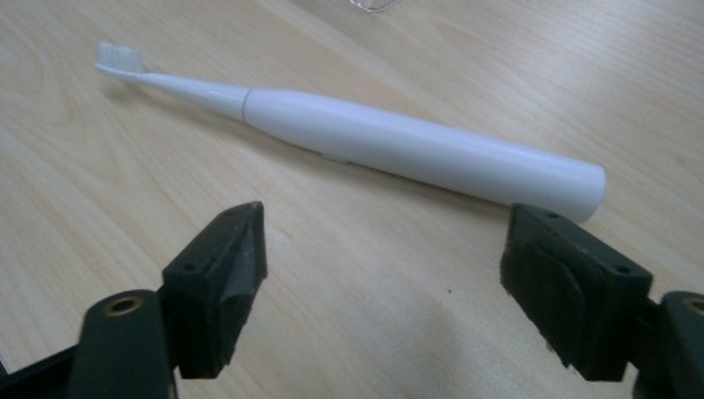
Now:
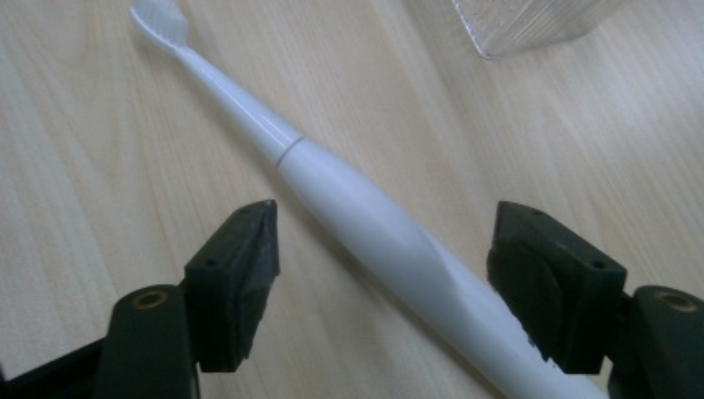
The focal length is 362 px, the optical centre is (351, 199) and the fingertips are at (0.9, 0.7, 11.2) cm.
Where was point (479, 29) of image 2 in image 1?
out of view
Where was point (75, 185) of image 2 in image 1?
[91, 197]
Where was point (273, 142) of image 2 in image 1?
[229, 100]
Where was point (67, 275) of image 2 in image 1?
[105, 260]
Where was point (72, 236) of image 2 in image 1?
[100, 232]
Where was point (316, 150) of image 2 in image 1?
[267, 91]
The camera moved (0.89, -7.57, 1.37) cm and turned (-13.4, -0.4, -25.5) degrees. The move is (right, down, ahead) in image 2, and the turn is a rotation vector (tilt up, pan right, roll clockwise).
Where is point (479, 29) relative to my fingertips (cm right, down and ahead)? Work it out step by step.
In image 1: out of view, so can't triangulate
Depth ≈ 17.3 cm
Right of the camera = (x - centre x) · depth / focal length = (479 - 351) · 17.3 / 362 = 6.1 cm
Down from the camera = (y - centre y) · depth / focal length = (29 - 199) · 17.3 / 362 = -8.1 cm
Offset = (right, down, depth) - fingertips = (6.1, -8.1, 17.3) - (0.9, 0.7, 11.2) = (5.2, -8.8, 6.1) cm
Between the fingers? no
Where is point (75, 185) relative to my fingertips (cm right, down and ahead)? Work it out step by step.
In image 1: (91, 197)
Lens distortion: small
With the camera's turn undone = (91, 197) rotated by (13.4, 0.4, 25.5) degrees = (124, -7)
Parallax in y = -7 - 185 = -192 px
Pixels from centre = -7 - 199 = -206 px
Depth = (focal length · move down - pixels from centre · move ahead) / parallax = (362 · (-7.57) - (-206) · 1.37) / (-192) = (-2740.34 - (-282.22)) / (-192) = -2458.12 / (-192) = 12.8 cm
Right of the camera = (x - centre x) · depth / focal length = (75 - 351) · 12.8 / 362 = -9.8 cm
Down from the camera = (y - centre y) · depth / focal length = (185 - 199) · 12.8 / 362 = -0.5 cm
Offset = (right, down, depth) - fingertips = (-9.8, -0.5, 12.8) - (0.9, 0.7, 11.2) = (-10.7, -1.2, 1.6) cm
Between the fingers? no
